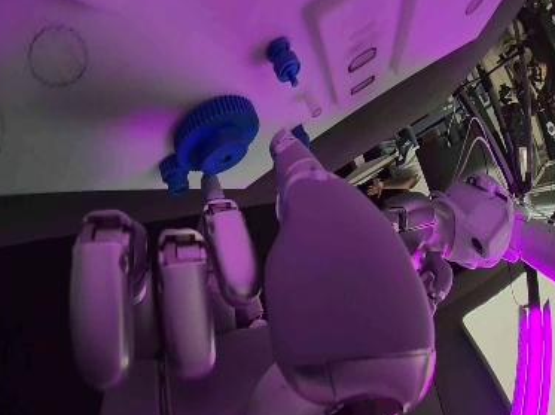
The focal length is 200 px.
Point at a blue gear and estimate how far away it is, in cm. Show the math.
Location: (216, 134)
Endpoints: (177, 155), (256, 115)
Apparent span = sqrt((256 - 177)**2 + (155 - 115)**2) = 89 px
Real span ~ 5.6 cm
Depth = focal length * real span / apparent span = 200 * 5.6 / 89 = 12.6 cm
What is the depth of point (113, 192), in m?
0.14
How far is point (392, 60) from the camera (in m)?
0.14
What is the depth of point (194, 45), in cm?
7.5
